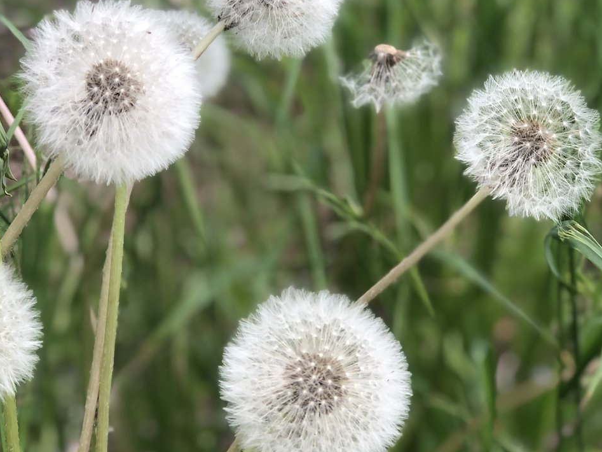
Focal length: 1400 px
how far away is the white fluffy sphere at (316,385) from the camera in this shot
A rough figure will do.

That's 0.33 m.

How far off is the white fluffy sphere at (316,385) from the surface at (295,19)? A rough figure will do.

Estimated: 0.09 m.

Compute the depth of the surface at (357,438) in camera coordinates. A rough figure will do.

The depth is 0.32 m.

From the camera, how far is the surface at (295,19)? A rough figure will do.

The depth is 0.35 m.

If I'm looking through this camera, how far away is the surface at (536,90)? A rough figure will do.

I'd say 0.35 m.

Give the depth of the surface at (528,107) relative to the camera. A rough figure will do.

Looks like 0.35 m.

